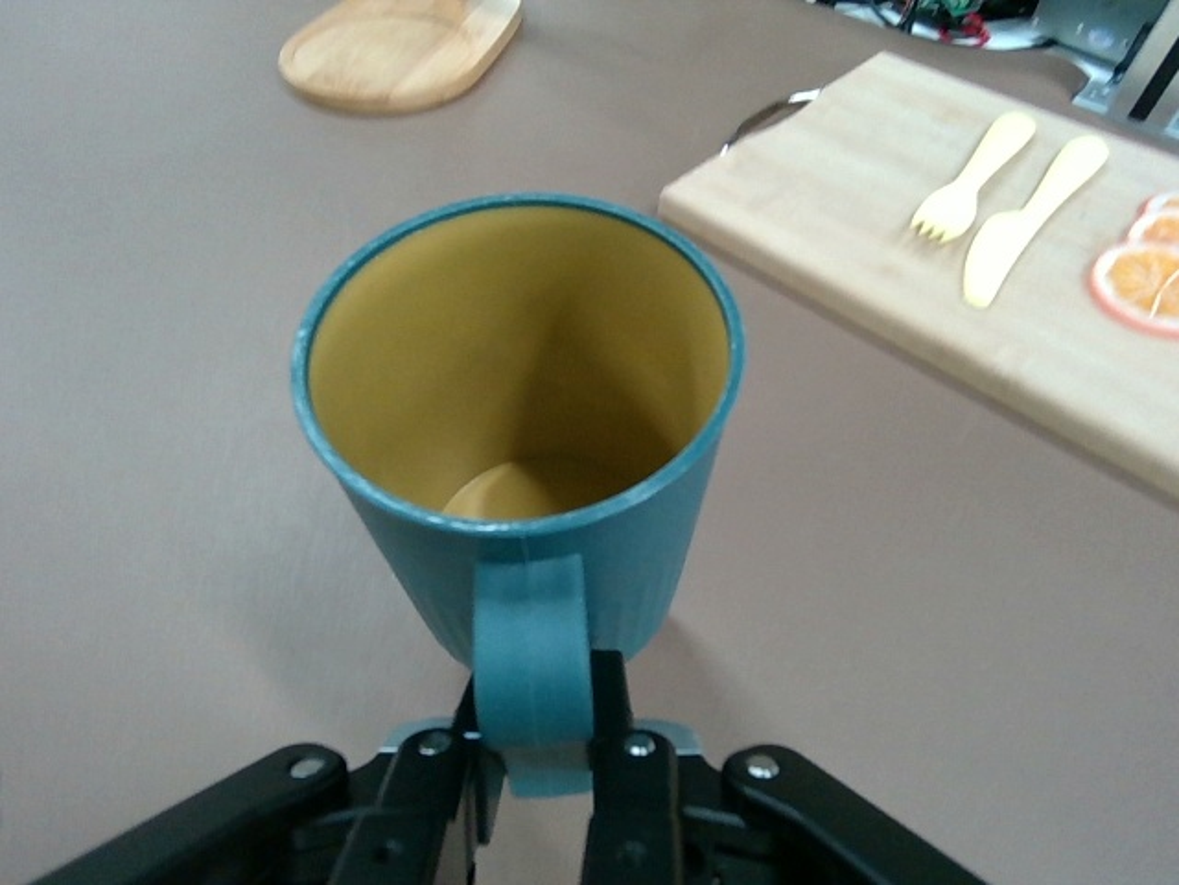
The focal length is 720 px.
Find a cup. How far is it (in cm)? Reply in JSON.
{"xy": [518, 373], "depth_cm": 18.5}
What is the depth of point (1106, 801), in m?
0.213
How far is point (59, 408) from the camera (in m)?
0.297
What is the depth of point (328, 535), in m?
0.263
